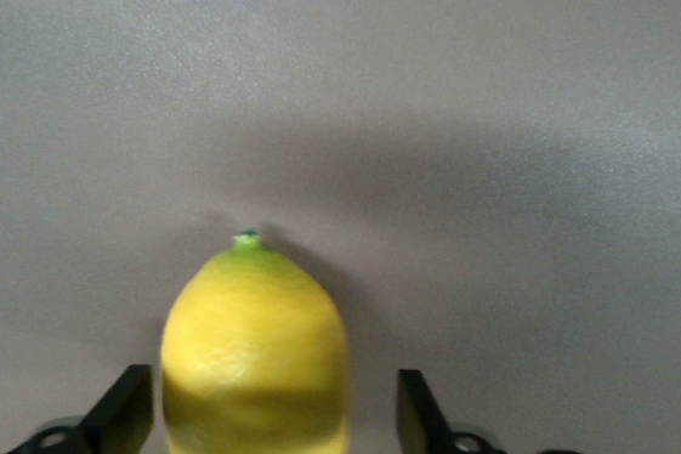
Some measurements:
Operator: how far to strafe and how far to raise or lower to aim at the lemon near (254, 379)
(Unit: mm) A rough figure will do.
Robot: 3 millimetres left; 21 millimetres up
